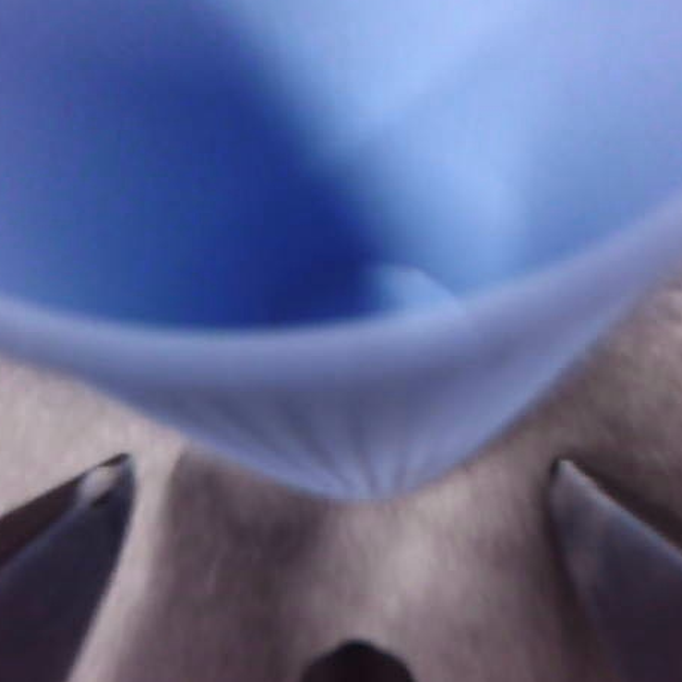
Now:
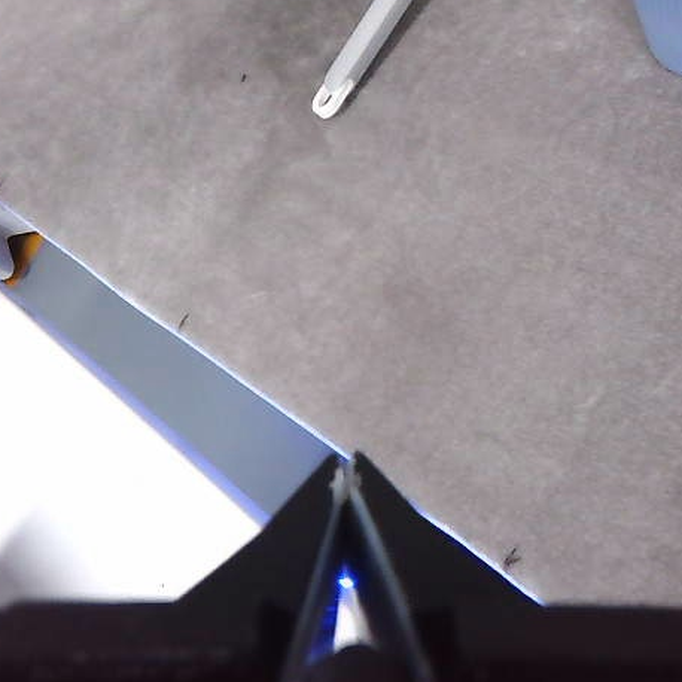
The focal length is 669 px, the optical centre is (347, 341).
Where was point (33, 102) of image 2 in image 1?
out of view
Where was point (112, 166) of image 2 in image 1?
out of view
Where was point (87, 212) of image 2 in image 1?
out of view
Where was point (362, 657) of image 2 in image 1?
on the gripper
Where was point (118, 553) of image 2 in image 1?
out of view
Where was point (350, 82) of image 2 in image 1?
out of view
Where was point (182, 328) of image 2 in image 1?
out of view
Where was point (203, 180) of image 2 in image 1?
out of view
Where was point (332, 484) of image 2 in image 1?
on the gripper
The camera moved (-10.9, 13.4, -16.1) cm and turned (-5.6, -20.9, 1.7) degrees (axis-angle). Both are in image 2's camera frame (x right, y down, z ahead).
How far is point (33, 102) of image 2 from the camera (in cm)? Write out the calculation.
In image 1: out of view, so can't triangulate
Depth by eye ~ 50.6 cm
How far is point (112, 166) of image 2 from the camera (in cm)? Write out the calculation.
In image 1: out of view, so can't triangulate
Depth by eye ~ 44.6 cm
